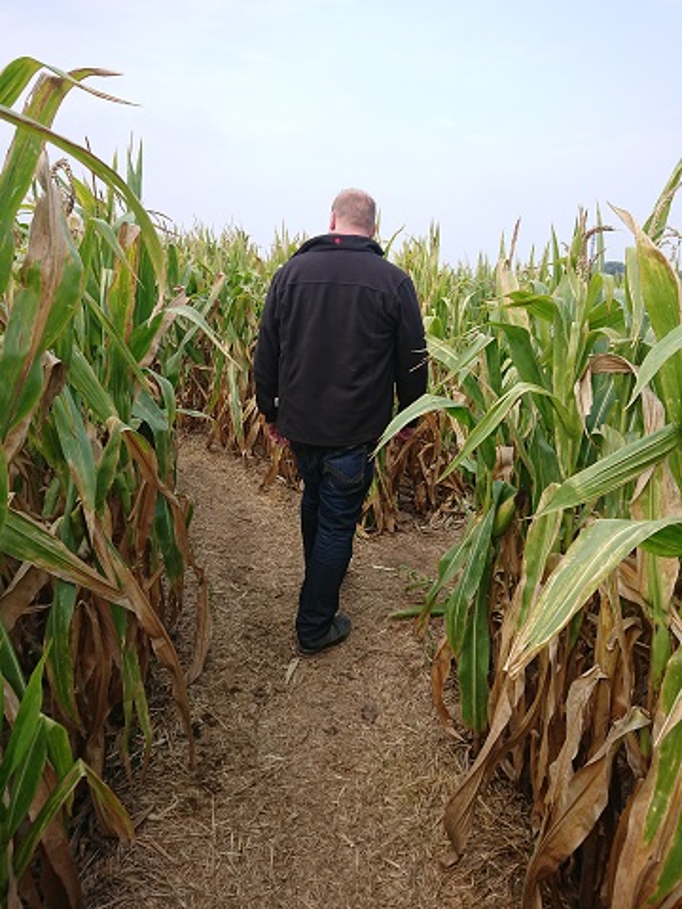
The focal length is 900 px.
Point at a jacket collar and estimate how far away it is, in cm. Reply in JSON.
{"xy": [340, 243], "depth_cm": 335.4}
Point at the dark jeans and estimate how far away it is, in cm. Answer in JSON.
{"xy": [328, 527], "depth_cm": 342.5}
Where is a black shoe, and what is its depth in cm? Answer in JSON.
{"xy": [328, 637], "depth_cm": 344.3}
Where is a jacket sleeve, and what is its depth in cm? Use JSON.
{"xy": [268, 358], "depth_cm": 356.6}
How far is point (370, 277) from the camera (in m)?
3.292
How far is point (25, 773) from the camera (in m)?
1.992
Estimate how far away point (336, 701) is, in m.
3.174
